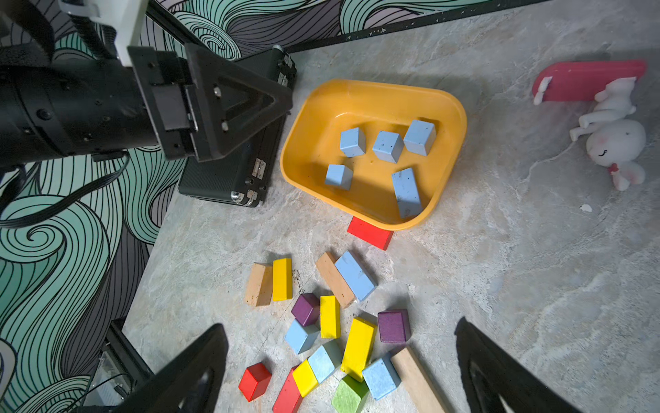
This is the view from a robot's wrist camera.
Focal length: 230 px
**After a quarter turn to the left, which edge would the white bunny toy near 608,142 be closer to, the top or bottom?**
top

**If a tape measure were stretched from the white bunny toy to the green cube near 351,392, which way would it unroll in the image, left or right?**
left

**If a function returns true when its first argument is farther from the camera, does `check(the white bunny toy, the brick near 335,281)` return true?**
no

